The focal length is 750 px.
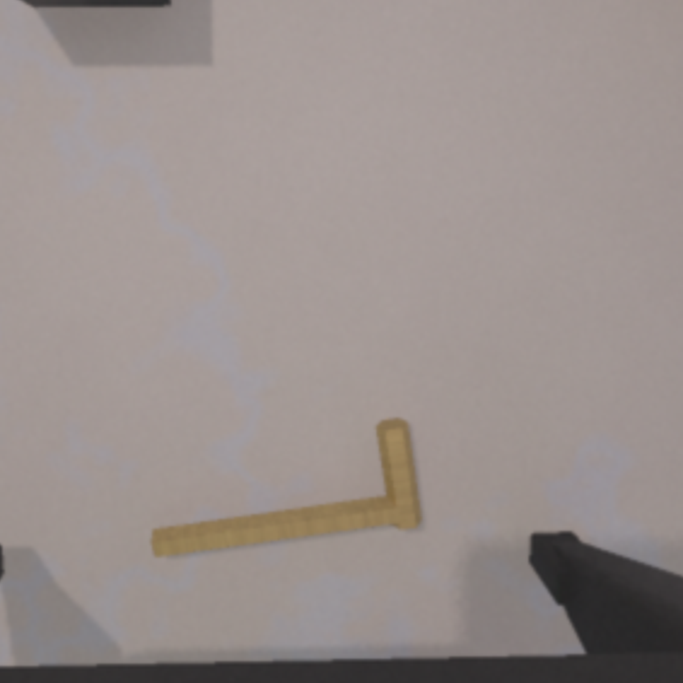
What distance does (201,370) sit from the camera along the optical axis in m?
0.145

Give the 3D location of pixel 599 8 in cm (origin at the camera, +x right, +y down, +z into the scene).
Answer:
(4.5, -5.8, 13.2)

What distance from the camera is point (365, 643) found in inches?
6.40

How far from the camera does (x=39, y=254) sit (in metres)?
0.137

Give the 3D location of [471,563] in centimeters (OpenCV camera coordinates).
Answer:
(2.6, 4.5, 15.9)

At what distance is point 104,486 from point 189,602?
0.101ft

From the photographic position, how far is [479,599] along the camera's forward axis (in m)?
0.161

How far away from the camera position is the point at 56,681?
8.5 centimetres

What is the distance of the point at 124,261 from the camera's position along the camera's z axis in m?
0.138

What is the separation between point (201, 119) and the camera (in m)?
0.132

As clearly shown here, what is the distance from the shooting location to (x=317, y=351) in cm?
14.5

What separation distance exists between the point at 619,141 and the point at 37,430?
12.4 centimetres
